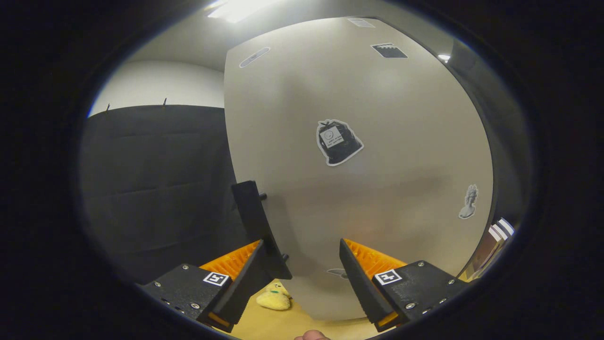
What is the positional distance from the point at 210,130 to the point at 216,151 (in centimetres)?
19.6

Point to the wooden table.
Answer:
(292, 323)

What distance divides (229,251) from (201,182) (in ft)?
1.653

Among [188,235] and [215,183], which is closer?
[188,235]

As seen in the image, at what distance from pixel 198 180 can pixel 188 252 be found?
1.643 feet

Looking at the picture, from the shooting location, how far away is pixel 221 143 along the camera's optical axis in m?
0.945

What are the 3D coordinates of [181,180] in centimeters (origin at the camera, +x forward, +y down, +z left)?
(67.9, 2.9, 71.9)

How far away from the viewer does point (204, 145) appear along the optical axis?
2.773 feet

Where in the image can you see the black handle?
(257,227)

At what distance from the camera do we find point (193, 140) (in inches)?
30.93

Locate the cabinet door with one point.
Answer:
(358, 156)

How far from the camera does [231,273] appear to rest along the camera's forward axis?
83mm

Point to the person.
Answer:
[311,336]

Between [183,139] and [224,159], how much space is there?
0.337 metres

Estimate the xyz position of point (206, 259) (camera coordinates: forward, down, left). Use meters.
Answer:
(0.626, 0.551, 0.576)

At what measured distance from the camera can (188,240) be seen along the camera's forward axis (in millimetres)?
597

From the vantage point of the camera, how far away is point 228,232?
793mm

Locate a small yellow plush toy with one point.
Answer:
[273,298]

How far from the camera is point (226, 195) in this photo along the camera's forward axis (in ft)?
2.852

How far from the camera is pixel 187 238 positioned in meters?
0.599
